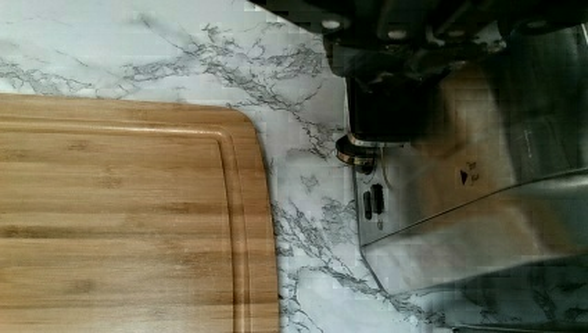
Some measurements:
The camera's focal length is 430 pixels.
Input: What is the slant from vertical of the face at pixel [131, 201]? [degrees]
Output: 89
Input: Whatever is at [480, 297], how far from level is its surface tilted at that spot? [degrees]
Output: 0
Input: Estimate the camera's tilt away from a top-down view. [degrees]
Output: 20
